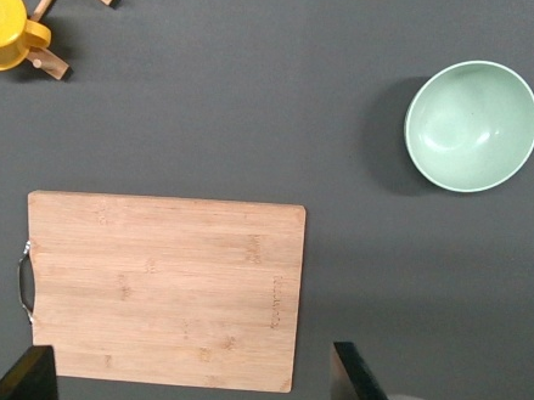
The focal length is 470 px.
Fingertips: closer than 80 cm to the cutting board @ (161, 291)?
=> yes
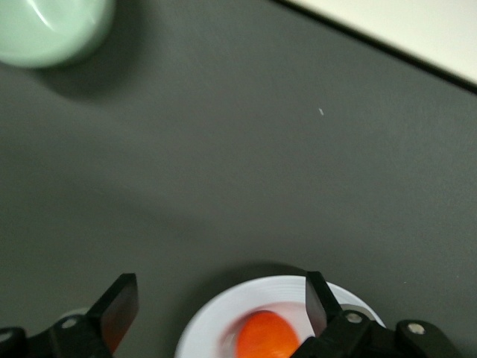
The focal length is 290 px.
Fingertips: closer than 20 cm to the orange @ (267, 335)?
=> yes
